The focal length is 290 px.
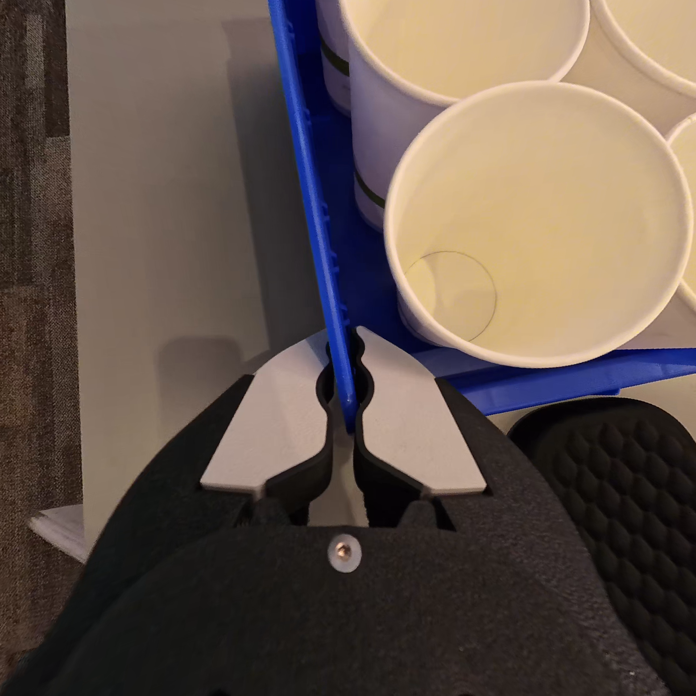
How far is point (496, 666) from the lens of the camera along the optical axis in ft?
0.126

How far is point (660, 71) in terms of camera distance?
4.02 inches

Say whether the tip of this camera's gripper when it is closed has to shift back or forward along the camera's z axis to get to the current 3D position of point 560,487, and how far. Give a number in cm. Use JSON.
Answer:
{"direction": "forward", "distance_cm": 2.8}

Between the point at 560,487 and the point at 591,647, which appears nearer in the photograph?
the point at 591,647

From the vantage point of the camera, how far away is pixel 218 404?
8.4cm

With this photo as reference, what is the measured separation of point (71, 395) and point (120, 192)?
95.5 centimetres

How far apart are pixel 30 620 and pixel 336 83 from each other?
135.4cm

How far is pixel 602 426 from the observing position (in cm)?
18.0

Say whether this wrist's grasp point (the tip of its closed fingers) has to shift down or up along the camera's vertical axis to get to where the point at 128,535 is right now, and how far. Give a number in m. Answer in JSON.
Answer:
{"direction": "down", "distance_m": 0.043}

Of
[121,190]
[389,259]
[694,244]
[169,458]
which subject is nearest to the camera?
[169,458]

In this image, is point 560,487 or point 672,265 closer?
point 672,265

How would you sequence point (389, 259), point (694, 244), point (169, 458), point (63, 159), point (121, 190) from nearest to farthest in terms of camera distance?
point (169, 458) → point (389, 259) → point (694, 244) → point (121, 190) → point (63, 159)

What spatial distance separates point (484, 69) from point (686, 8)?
0.301ft

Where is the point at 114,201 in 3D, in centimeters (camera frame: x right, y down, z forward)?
(-15.8, -9.9, 19.8)

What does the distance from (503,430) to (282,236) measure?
198 mm

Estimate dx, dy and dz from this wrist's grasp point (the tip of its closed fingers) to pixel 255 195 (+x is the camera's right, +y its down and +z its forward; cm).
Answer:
(-6.4, -9.9, 6.0)

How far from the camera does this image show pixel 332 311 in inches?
3.92

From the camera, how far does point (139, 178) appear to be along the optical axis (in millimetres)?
201

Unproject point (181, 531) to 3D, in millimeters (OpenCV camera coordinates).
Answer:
(-31, 35, 55)

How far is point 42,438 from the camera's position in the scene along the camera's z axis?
2.736 ft

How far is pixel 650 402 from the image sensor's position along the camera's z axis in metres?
0.203

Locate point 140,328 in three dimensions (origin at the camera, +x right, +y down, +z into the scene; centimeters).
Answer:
(-13.4, -1.3, 18.8)

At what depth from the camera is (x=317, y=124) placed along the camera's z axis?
210 millimetres

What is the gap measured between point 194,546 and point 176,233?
0.206 m

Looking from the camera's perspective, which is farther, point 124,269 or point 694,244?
point 124,269

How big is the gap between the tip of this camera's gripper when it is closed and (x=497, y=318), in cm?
9.4

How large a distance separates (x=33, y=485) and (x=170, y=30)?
1.142m
